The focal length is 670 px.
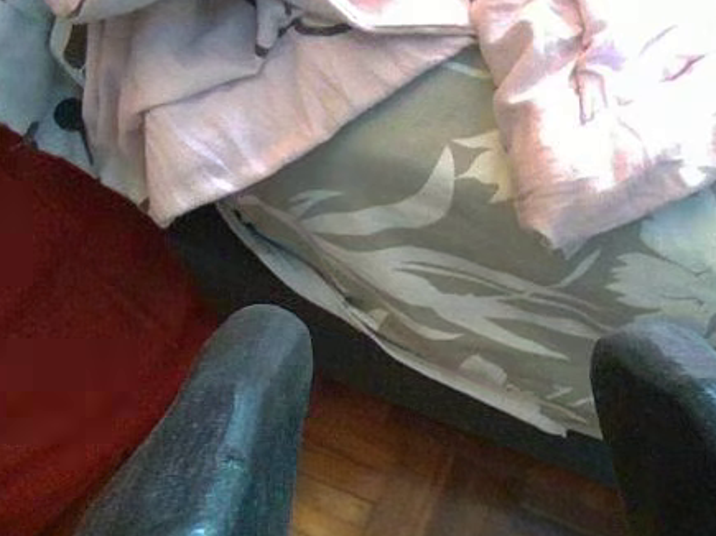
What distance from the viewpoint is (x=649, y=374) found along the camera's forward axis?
0.263 ft

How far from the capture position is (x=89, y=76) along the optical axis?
340 mm

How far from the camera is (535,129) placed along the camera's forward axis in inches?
10.77

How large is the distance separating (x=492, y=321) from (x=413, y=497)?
0.33 meters

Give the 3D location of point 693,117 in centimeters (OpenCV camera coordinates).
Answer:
(13.5, -6.1, 26.2)

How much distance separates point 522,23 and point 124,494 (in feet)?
0.88

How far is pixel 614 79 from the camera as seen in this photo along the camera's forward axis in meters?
0.27

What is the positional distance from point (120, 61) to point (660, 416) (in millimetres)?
308

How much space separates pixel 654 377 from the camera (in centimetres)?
7.9

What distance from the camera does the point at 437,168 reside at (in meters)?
0.32

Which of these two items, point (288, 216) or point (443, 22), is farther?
point (288, 216)

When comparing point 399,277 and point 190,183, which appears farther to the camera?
point 399,277

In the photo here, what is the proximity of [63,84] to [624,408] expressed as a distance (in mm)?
364

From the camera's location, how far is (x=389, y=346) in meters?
0.47

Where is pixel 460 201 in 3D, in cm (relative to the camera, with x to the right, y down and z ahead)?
(4.9, -3.2, 32.3)

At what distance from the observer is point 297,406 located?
0.09m

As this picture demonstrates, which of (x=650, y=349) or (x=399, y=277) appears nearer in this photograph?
(x=650, y=349)

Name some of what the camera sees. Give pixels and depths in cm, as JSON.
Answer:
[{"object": "wooden floor", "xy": [369, 528], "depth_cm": 64.8}]
